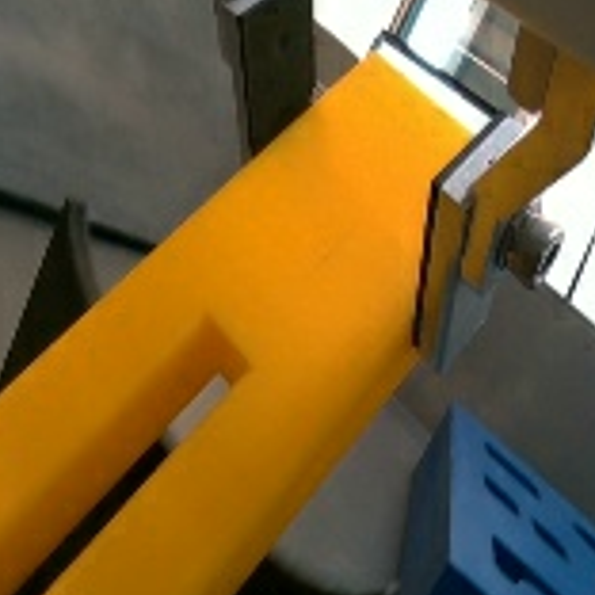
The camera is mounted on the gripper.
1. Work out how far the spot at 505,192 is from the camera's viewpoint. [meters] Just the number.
0.101
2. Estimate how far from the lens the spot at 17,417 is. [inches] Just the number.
4.7
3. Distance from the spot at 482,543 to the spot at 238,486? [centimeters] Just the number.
18.4
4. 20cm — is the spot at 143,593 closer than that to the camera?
Yep
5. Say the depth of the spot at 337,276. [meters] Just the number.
0.124
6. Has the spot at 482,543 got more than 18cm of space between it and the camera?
Yep
